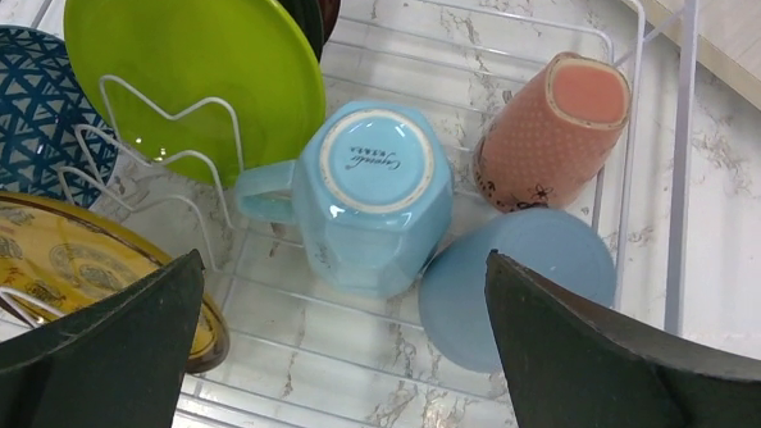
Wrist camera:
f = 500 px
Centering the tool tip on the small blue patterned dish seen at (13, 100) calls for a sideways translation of 7.0 inches to the left.
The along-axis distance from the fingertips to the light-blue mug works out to 2.2 inches.
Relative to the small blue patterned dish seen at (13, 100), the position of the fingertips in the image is lower.
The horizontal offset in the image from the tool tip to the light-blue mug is 0.4 inches to the right.
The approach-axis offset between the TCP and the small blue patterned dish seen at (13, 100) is 5.3 inches.
